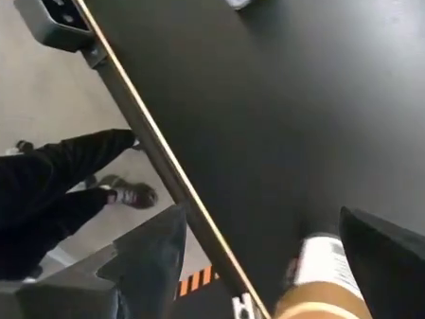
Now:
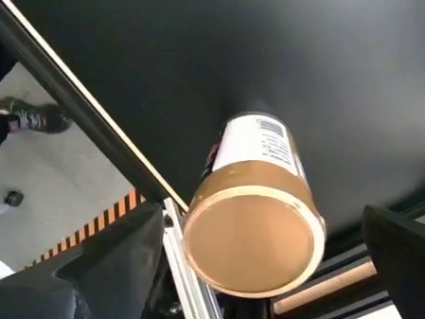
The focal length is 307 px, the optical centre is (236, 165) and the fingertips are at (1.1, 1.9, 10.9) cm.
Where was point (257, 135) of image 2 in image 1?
[331, 259]
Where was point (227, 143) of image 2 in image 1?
[306, 260]
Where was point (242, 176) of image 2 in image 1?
[318, 294]
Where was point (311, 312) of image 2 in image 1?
out of view
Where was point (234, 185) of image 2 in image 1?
[311, 300]
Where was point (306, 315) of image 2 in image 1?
out of view
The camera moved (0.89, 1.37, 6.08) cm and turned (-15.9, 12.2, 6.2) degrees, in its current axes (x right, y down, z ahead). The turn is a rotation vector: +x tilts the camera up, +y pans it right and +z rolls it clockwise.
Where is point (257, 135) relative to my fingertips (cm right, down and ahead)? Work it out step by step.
Same point in image 1: (331, 259)
Lens distortion: small
With the camera's turn undone = (331, 259) rotated by (15.9, -12.2, -6.2) degrees = (265, 162)
Parallax in y = 162 - 135 = 27 px
Pixels from centre = 162 - 165 = -3 px
Depth = (focal length × move down - pixels from centre × move ahead) / parallax = (307 × 1.37 - (-3) × 6.08) / 27 = (420.59 - (-18.24)) / 27 = 438.83 / 27 = 16.3 cm
Right of the camera = (x - centre x) × depth / focal length = (257 - 236) × 16.3 / 307 = 1.1 cm
Down from the camera = (y - centre y) × depth / focal length = (135 - 165) × 16.3 / 307 = -1.6 cm
From the fingertips = (right, down, depth) - fingertips = (1.1, -1.6, 16.3) - (1.1, 1.9, 10.9) = (0.0, -3.5, 5.4) cm
If I closed now, would that point be between the fingertips? no
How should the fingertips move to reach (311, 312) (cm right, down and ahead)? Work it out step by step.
Same point in image 1: out of view, so can't triangulate
Depth ≈ 27.6 cm
Right of the camera = (x - centre x) × depth / focal length = (311 - 236) × 27.6 / 307 = 6.7 cm
Down from the camera = (y - centre y) × depth / focal length = (312 - 165) × 27.6 / 307 = 13.2 cm
From the fingertips = (right, down, depth) - fingertips = (6.7, 13.2, 27.6) - (1.1, 1.9, 10.9) = (5.6, 11.3, 16.7) cm
If I closed now, would that point be between the fingertips? no
